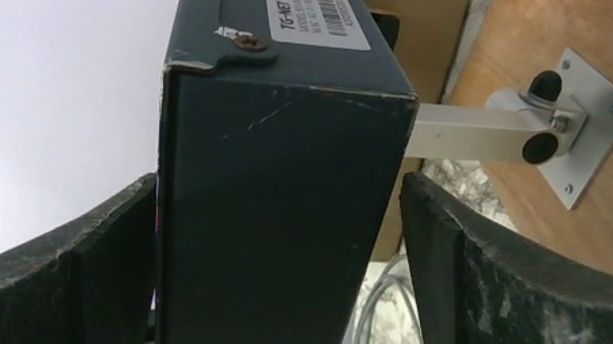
**Question:** Is the metal bracket seen at (x=609, y=108) at a distance of less than 10 in from the tips of the gripper fingers?
a) Yes
b) No
**Answer:** b

